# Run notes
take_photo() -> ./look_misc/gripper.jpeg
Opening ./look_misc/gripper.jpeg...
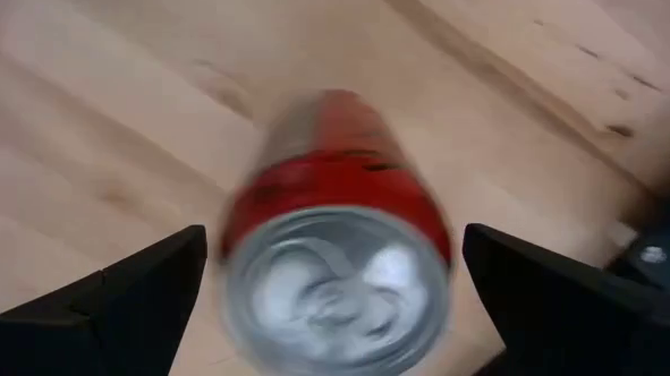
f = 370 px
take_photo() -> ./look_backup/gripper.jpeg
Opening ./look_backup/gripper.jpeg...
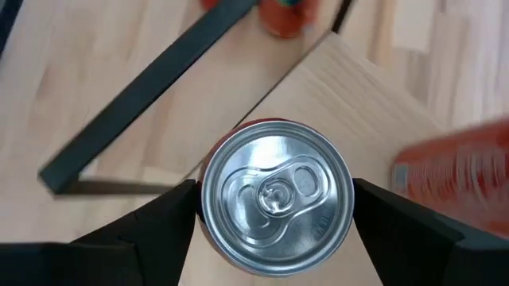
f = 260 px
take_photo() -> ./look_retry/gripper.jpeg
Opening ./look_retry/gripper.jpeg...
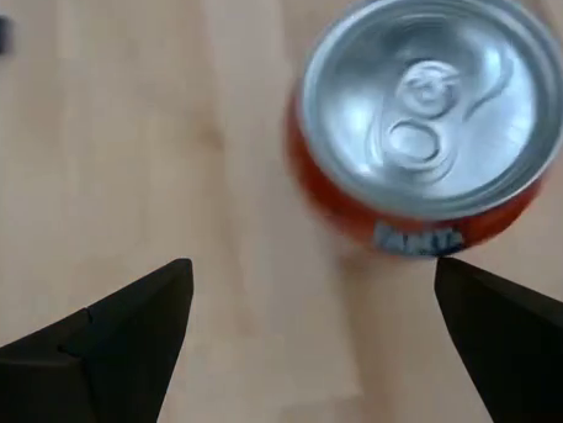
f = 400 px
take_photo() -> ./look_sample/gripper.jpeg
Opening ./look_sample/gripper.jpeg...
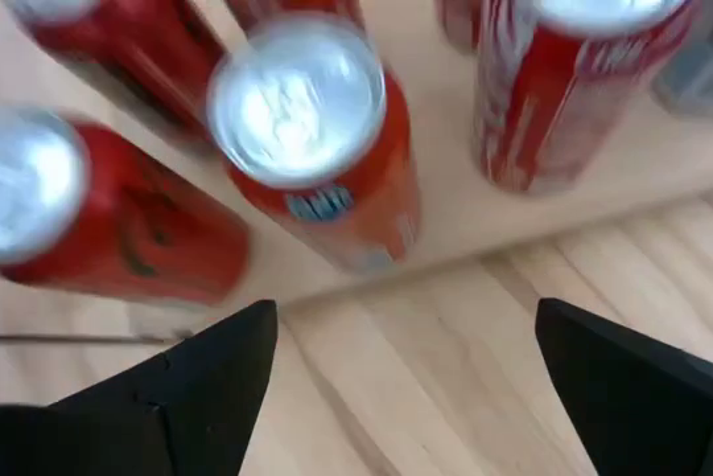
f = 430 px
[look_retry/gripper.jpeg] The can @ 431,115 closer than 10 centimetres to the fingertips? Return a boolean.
true
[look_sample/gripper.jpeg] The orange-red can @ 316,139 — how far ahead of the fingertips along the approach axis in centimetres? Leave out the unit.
4
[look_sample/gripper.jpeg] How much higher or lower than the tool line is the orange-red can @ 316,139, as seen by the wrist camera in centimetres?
up: 4
